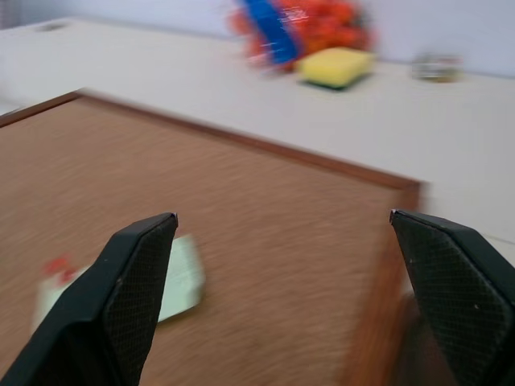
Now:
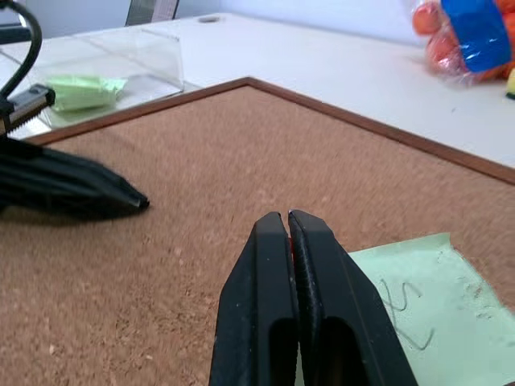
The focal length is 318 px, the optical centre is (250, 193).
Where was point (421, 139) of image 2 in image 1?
[214, 128]
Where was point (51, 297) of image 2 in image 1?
out of view
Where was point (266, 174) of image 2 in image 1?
[77, 178]
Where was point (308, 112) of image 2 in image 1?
[128, 117]
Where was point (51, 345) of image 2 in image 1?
out of view
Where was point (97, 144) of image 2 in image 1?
out of view
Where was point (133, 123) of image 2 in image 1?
out of view
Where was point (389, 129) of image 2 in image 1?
[192, 123]
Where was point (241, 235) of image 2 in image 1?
[43, 232]
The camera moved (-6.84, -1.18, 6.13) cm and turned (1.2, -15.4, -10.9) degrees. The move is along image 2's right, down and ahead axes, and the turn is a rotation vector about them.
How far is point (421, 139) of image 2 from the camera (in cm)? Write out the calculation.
Match in image 1: (214, 128)
Lens distortion: small
Corrected for the turn = (214, 128) rotated by (-1.2, 15.4, 10.9) degrees = (312, 137)
Parallax in x = 312 - 421 = -109 px
Pixels from centre = 312 - 250 = 62 px
Depth = (focal length * move right - pixels from centre * move ahead) / parallax = (318 * (-6.84) - 62 * 6.13) / (-109) = (-2175.12 - 380.06) / (-109) = -2555.18 / (-109) = 23.4 cm
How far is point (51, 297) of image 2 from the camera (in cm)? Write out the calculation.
Match in image 1: out of view, so can't triangulate
Estimated depth ~ 12.9 cm
